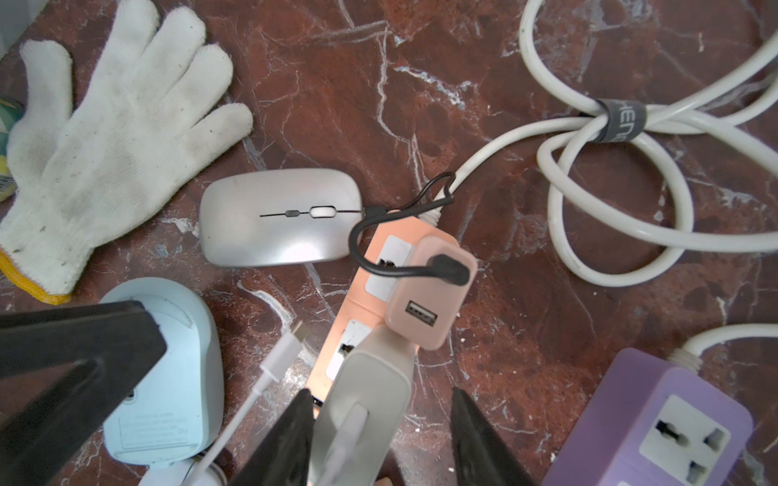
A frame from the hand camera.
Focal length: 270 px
Question: how far to the white knitted glove at pixel (105, 134) from the fingertips
I need it in cm. Digits only.
Answer: 25

Question: How far away from the fingertips is the white charger at pixel (367, 379) in cm? Digits only.
Answer: 1

Question: I want to know the distance between the gripper fingertips and the pink cube charger at pixel (434, 290). I need it in cm. Digits only.
Answer: 4

